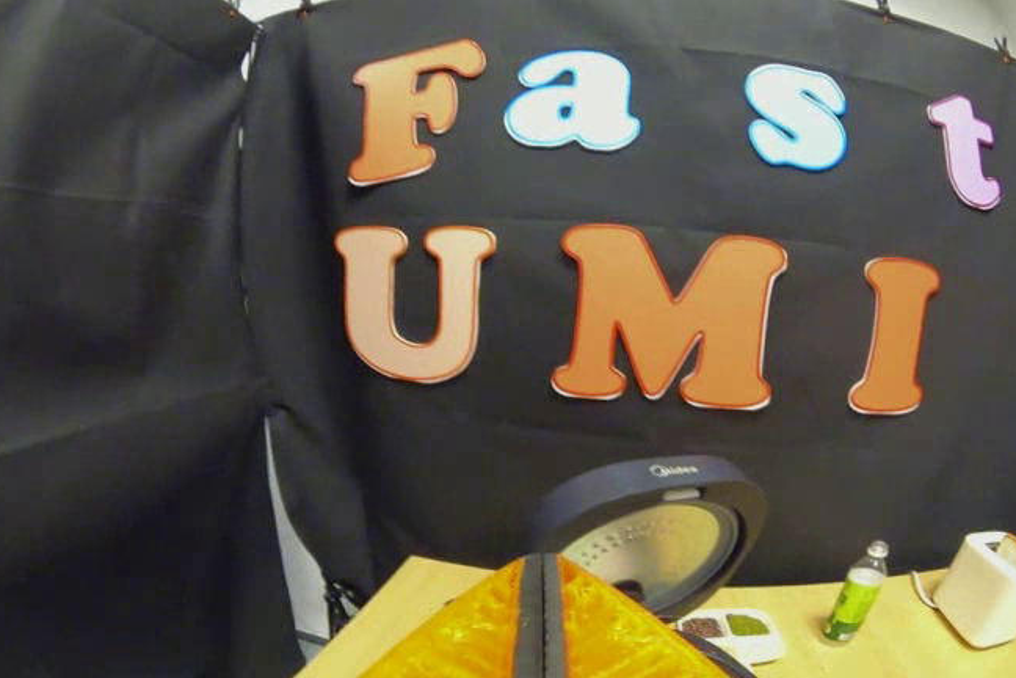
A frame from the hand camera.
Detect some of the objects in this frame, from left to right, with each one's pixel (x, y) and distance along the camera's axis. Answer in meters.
1. orange letter: [370, 253]; 0.914 m
2. orange letter: [399, 91]; 0.852 m
3. blue letter: [580, 96]; 0.788 m
4. orange letter: [722, 308]; 0.780 m
5. blue letter: [798, 109]; 0.709 m
6. green bottle: [864, 581]; 0.532 m
7. orange letter: [889, 385]; 0.732 m

